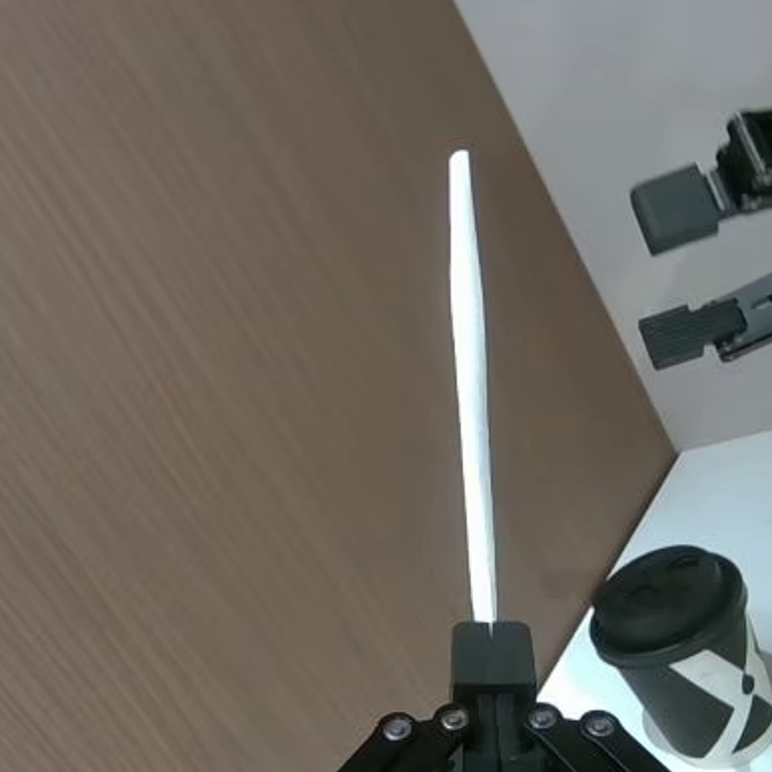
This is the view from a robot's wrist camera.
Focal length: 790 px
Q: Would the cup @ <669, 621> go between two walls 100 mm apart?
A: Yes
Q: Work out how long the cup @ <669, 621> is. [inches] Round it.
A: 5 in
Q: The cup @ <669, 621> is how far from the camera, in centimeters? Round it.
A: 40 cm
